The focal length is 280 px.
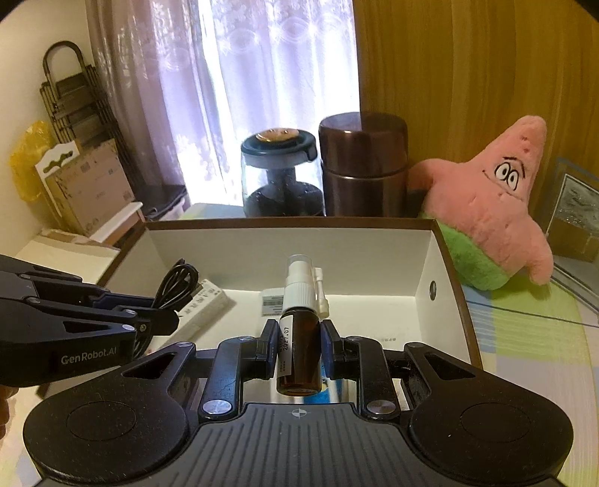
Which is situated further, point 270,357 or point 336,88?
point 336,88

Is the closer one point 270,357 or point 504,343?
point 270,357

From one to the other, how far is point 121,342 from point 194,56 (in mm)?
1535

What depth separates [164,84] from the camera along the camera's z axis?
1.24m

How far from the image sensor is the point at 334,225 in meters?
0.28

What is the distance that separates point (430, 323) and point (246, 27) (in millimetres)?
1391

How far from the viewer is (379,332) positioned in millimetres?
305

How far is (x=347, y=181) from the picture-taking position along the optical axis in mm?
318

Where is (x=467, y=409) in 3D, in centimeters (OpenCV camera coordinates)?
(4.0, 3.6, 5.1)

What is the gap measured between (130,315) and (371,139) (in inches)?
10.92

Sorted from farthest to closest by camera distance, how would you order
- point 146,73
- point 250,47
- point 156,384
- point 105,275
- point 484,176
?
point 146,73 → point 250,47 → point 484,176 → point 105,275 → point 156,384

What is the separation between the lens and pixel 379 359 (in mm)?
81

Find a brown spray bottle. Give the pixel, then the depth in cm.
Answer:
(300, 337), 12.8 cm

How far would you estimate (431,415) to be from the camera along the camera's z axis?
0.05 metres

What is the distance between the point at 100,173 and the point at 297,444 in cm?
165.8

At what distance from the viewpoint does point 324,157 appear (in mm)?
327

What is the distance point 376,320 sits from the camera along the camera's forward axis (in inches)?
12.44

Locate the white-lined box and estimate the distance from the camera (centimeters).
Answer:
(442, 270), 23.5 centimeters

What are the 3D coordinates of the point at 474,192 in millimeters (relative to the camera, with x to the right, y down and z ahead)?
(204, -78, 273)
